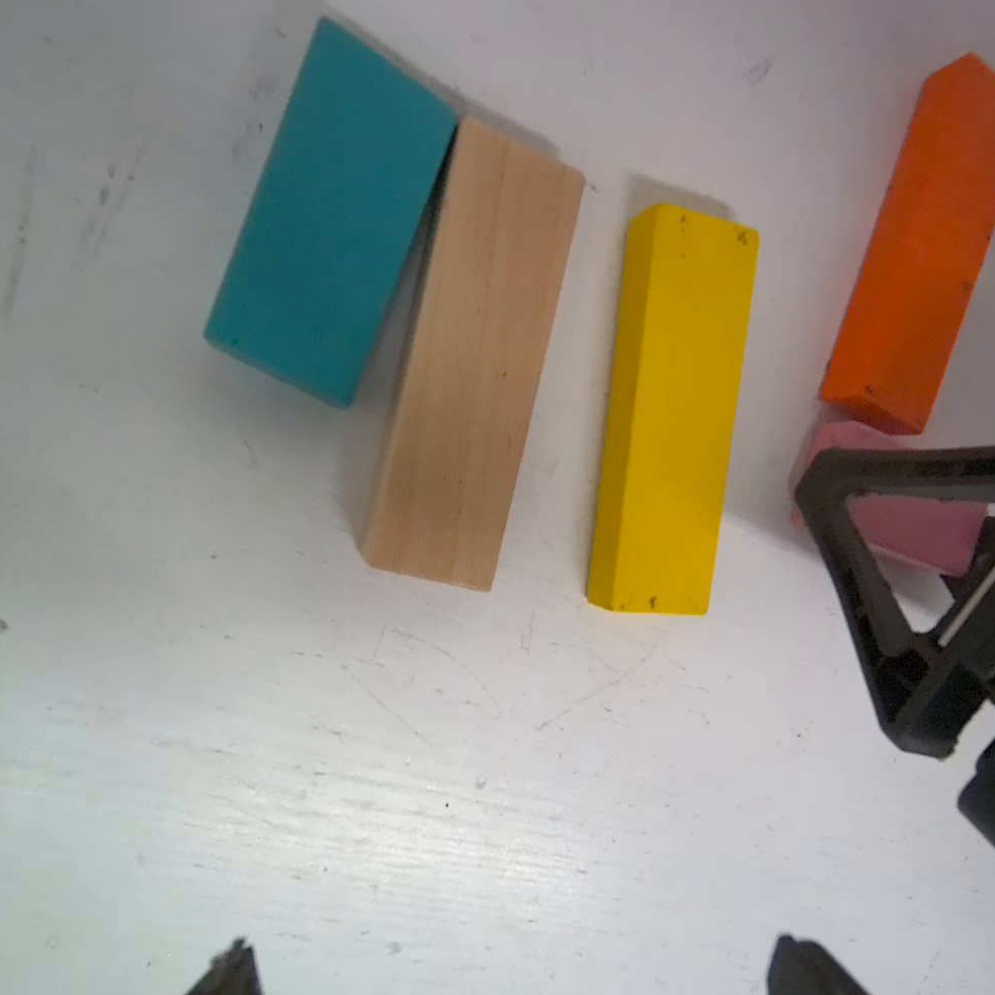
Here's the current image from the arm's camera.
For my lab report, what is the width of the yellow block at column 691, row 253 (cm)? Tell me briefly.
Roughly 3.1 centimeters.
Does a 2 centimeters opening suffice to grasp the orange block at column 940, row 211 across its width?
no
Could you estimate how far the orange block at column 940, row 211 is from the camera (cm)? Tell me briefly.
Maybe 18.0 centimeters.
